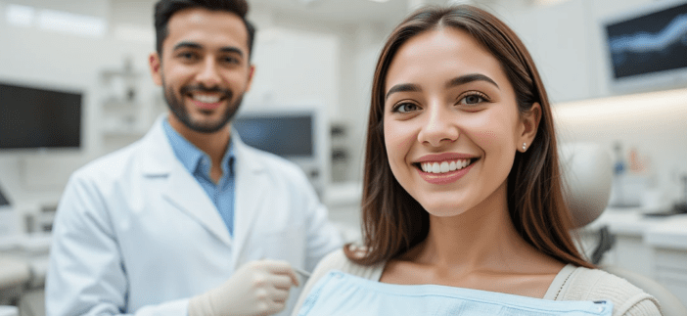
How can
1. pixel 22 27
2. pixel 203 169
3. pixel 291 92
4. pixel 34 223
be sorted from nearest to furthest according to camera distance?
1. pixel 203 169
2. pixel 34 223
3. pixel 22 27
4. pixel 291 92

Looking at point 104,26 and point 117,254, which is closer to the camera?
point 117,254

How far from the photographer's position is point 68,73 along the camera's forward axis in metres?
3.76

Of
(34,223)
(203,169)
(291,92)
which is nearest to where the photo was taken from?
(203,169)

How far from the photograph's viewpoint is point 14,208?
2.75 meters

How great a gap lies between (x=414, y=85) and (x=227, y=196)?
81 centimetres

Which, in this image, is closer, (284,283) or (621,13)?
(284,283)

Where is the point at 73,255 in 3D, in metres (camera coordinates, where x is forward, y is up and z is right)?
(1.19, -0.24, -0.66)

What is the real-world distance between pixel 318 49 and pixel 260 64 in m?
0.54

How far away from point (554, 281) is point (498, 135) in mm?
271

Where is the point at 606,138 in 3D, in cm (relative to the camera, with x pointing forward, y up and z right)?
(299, 12, 162)

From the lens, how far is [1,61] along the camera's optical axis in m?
3.57

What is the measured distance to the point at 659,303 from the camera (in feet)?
2.52

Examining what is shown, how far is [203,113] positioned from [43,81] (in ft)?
8.91

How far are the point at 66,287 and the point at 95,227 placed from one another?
0.16m

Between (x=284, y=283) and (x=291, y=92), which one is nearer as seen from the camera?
(x=284, y=283)

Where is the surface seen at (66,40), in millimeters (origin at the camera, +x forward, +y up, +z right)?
(3740, 897, -2122)

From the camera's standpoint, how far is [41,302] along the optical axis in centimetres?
247

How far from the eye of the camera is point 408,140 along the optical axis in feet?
2.81

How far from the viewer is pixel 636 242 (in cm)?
211

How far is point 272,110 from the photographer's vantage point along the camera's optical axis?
12.6 ft

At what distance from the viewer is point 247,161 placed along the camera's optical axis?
1.56m

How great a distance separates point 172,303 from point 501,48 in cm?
92
